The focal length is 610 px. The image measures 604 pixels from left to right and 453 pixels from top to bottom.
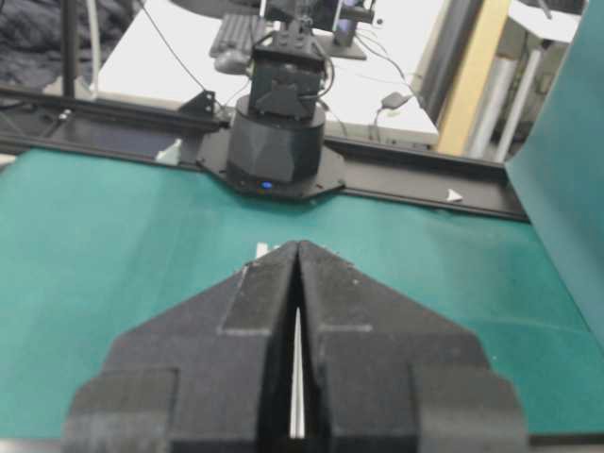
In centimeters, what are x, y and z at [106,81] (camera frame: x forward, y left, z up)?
(109.8, 34.4, 27.7)

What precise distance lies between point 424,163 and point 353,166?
13.5 cm

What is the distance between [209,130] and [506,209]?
0.475 m

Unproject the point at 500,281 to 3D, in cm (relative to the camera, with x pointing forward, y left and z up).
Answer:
(74.6, -24.7, -5.6)

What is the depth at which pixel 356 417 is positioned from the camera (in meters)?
0.070

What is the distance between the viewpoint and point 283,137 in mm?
762

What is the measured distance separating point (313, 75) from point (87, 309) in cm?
35.8

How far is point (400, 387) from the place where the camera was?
2.93 inches

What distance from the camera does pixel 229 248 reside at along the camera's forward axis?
2.277 feet

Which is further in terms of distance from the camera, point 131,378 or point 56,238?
point 56,238

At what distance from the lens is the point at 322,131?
2.624 feet

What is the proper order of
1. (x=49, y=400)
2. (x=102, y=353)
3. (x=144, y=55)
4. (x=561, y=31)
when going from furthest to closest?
(x=561, y=31) → (x=144, y=55) → (x=102, y=353) → (x=49, y=400)

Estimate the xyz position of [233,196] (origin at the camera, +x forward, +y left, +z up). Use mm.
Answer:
(802, 84, 51)

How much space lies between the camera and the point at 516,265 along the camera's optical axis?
787 millimetres

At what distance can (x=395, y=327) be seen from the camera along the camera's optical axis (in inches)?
3.40

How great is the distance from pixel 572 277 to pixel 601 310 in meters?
0.073

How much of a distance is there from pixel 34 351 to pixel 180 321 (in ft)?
1.543

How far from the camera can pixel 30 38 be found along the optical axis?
243.5 cm

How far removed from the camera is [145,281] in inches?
24.21

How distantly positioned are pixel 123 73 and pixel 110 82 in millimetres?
66

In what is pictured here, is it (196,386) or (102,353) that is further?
(102,353)

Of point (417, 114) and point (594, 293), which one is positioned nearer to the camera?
point (594, 293)

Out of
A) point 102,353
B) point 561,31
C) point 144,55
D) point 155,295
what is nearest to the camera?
point 102,353
